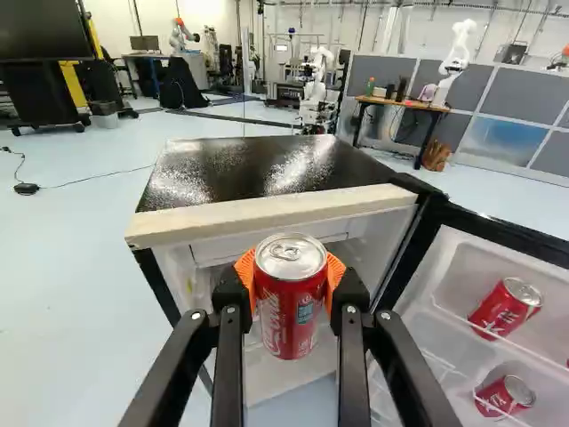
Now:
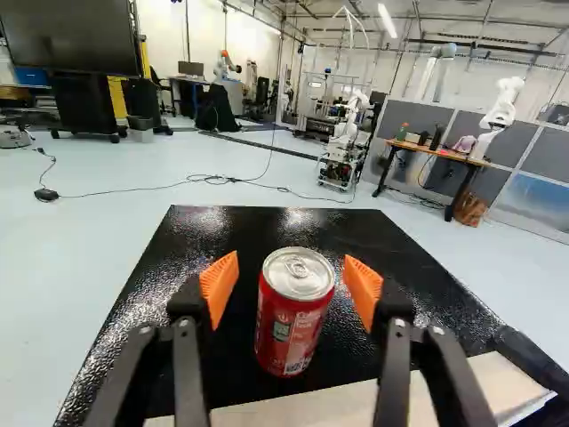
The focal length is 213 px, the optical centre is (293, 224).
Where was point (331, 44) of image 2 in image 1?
[292, 2]
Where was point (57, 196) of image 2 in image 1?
[37, 188]
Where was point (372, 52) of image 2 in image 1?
[336, 7]
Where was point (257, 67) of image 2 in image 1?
[216, 33]
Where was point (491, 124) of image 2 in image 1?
[447, 69]
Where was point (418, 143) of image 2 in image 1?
[385, 97]
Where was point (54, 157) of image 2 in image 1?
[23, 154]
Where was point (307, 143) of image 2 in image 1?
[280, 112]
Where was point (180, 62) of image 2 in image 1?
[131, 37]
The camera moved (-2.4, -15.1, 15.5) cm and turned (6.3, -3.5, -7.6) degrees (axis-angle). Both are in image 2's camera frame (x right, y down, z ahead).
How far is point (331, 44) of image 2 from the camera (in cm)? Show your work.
Same point in image 1: (292, 2)
Lens distortion: too large to triangulate
Estimated depth ~ 671.7 cm
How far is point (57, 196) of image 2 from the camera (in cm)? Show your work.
Same point in image 1: (37, 188)
Lens distortion: too large to triangulate
Estimated depth ~ 175.2 cm
